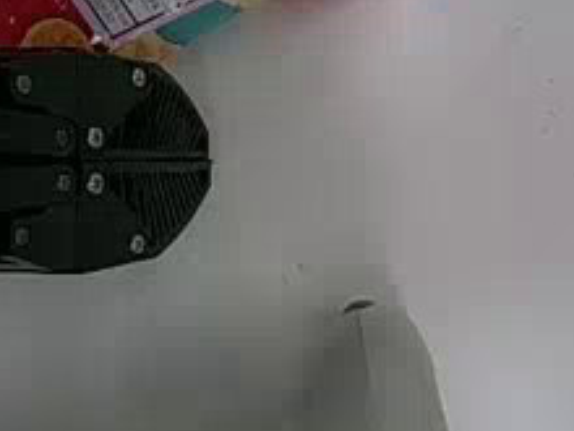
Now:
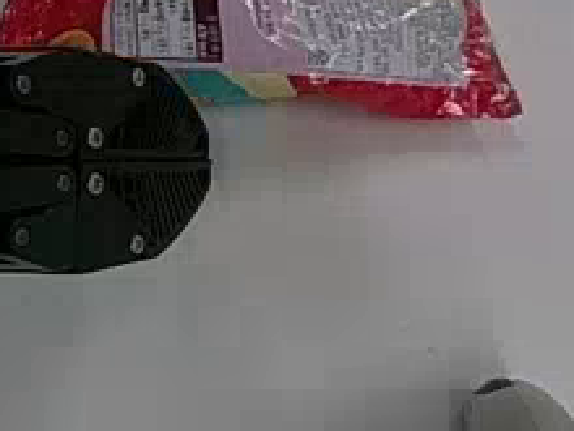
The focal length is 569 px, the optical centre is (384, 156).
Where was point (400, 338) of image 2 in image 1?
[269, 244]
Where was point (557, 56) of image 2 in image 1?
out of view
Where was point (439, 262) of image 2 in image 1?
[330, 163]
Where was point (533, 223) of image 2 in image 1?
[452, 128]
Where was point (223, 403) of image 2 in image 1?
[30, 306]
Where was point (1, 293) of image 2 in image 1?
out of view
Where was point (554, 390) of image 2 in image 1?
[452, 311]
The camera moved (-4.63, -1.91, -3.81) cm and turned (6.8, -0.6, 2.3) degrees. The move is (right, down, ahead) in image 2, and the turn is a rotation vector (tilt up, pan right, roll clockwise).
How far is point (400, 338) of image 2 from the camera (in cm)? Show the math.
In image 1: (269, 244)
Lens distortion: small
Without the rotation = (269, 244) rotated by (-6.8, 0.6, -2.3) degrees = (277, 319)
Parallax in x = 277 - 400 = -123 px
Pixels from centre = 277 - 384 = -107 px
Depth = (focal length * move right - pixels from centre * move ahead) / parallax = (569 * (-4.63) - (-107) * (-3.81)) / (-123) = (-2634.47 - 407.67) / (-123) = -3042.14 / (-123) = 24.7 cm
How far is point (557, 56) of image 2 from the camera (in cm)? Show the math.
In image 1: out of view, so can't triangulate
Estimated depth ≈ 39.9 cm
